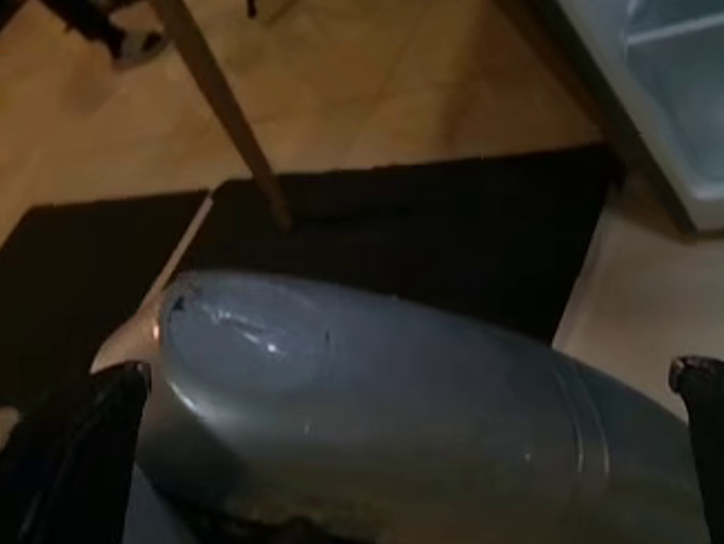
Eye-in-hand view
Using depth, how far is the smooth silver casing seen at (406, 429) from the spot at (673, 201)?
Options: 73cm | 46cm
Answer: 73cm
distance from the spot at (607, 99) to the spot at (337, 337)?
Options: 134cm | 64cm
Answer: 64cm
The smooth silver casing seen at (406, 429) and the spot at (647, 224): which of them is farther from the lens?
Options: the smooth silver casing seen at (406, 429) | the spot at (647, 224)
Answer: the spot at (647, 224)
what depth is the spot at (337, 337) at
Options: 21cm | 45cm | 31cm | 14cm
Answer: 31cm
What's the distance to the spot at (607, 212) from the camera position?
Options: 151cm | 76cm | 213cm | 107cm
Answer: 107cm
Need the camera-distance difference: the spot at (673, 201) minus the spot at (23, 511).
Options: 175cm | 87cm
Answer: 87cm
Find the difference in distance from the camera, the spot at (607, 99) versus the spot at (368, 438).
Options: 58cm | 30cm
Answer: 58cm
